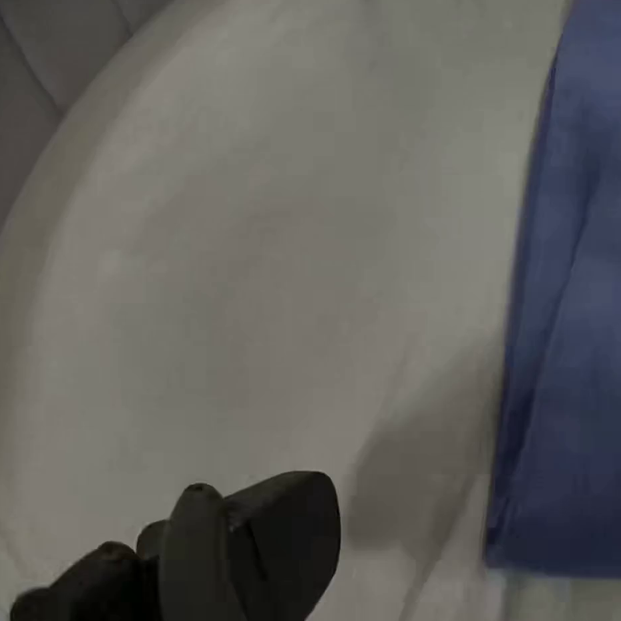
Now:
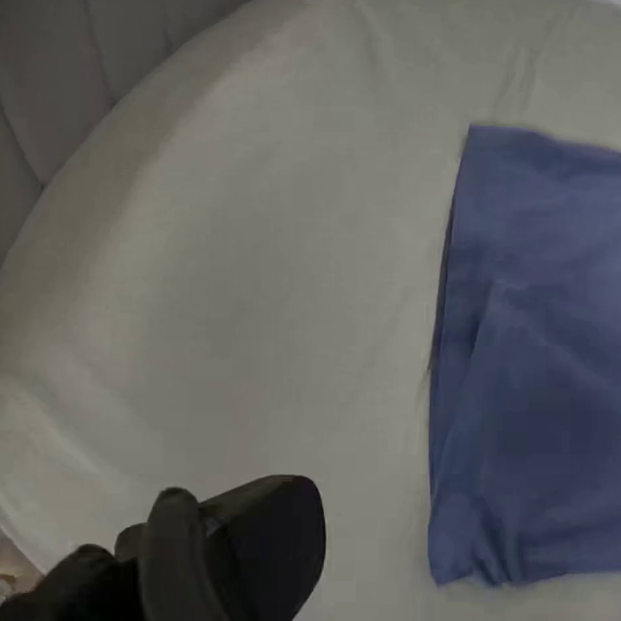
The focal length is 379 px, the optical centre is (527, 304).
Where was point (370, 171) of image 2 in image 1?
[333, 219]
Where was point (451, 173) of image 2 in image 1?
[513, 210]
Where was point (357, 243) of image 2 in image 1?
[315, 428]
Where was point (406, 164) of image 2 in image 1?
[410, 192]
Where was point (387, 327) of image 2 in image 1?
out of view
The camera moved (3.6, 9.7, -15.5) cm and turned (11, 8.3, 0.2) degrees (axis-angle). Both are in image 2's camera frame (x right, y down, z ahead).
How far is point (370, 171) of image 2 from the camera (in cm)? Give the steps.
Match in image 1: (333, 219)
Lens distortion: too large to triangulate
Depth by eye ~ 27.0 cm
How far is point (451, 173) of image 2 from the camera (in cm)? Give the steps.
Match in image 1: (513, 210)
Lens distortion: too large to triangulate
Depth by eye ~ 28.7 cm
